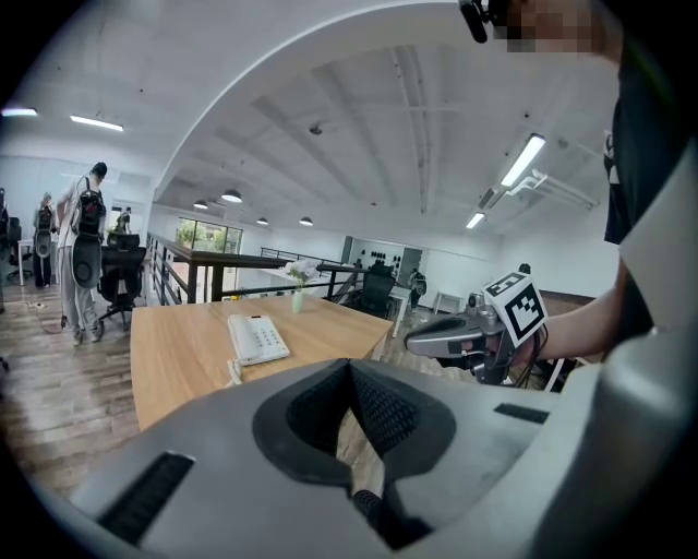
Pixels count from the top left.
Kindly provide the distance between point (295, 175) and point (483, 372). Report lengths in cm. My estimate is 560.8 centimeters.
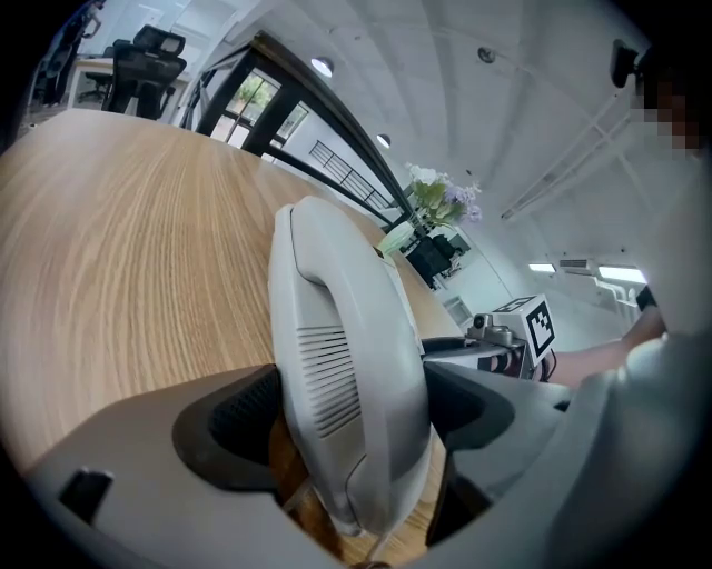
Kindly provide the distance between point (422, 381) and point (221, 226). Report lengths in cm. My estimate is 20.5 centimeters.
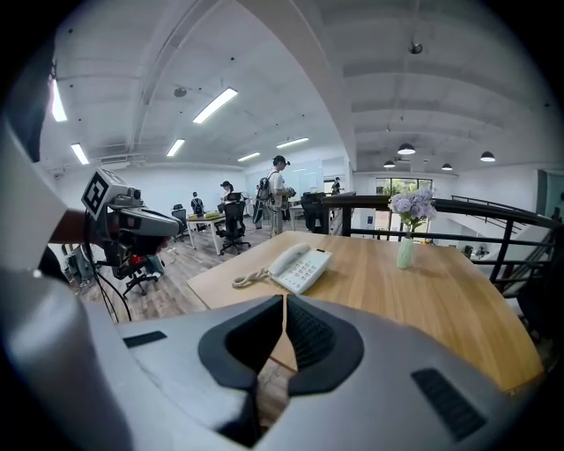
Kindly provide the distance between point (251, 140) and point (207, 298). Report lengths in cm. My estimate is 590.5 centimeters.
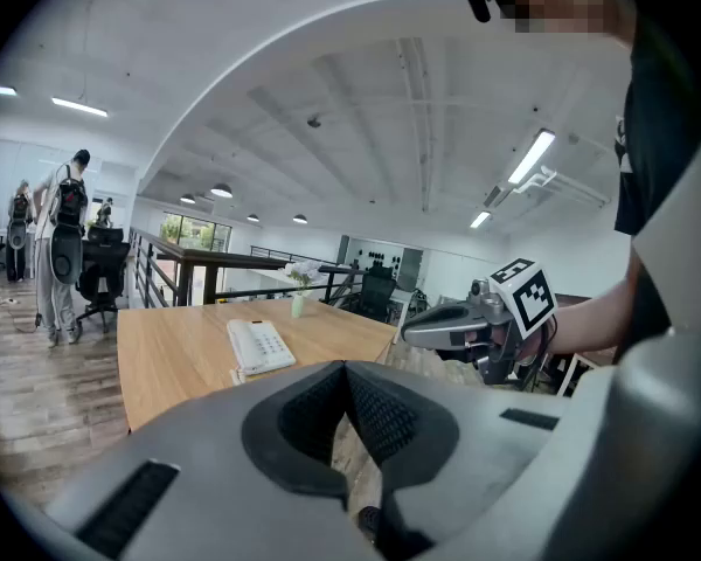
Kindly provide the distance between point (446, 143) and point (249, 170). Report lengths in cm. My estimate is 504.2 centimeters.
